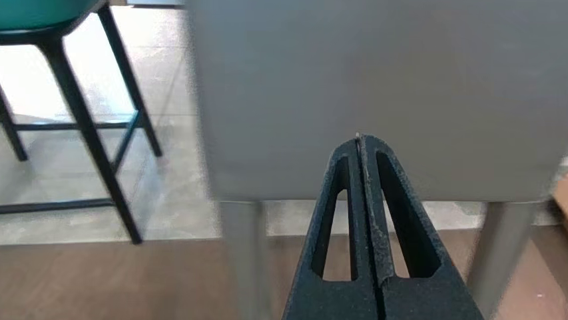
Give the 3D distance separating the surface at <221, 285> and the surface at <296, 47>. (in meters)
Just about 0.792 m.
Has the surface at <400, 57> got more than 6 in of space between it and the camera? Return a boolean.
True
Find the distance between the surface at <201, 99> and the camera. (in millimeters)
It's about 396 mm away.
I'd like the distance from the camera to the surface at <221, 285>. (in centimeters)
Approximately 103.2 cm.
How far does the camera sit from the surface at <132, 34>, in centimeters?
It's about 220.4 cm away.
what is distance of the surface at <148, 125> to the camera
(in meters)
Around 1.337 m.
